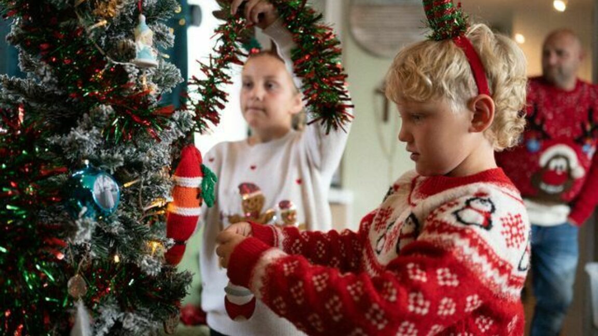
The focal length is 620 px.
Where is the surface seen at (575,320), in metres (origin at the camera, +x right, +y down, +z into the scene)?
(1.22, 0.67, 2.71)

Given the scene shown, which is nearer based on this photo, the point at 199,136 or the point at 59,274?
the point at 59,274

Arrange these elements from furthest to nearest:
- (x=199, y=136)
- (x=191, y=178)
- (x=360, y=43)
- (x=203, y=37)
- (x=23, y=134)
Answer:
1. (x=360, y=43)
2. (x=203, y=37)
3. (x=199, y=136)
4. (x=191, y=178)
5. (x=23, y=134)

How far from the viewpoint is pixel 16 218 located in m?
0.83

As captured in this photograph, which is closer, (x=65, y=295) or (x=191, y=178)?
(x=65, y=295)

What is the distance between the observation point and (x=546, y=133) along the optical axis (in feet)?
7.95

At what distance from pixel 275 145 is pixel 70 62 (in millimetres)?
804

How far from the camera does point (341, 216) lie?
3166 millimetres

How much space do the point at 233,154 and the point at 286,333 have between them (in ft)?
1.82

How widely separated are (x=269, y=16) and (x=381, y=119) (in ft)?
6.54

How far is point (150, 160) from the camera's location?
38.3 inches

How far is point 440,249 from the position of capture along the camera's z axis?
85cm

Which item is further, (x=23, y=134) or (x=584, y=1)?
(x=584, y=1)

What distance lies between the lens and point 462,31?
102 centimetres

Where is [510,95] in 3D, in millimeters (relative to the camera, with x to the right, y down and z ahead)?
(350, -121, 1018)

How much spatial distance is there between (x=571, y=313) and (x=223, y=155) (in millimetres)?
1873

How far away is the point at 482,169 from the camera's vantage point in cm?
101

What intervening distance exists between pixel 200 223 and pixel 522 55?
34.0 inches

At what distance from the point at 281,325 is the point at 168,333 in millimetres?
297

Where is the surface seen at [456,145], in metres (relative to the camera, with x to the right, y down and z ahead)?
(0.25, -0.04, 0.99)

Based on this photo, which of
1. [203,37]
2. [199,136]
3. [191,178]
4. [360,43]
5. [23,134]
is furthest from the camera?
[360,43]

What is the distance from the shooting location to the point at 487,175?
0.98m

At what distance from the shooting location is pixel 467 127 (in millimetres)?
996
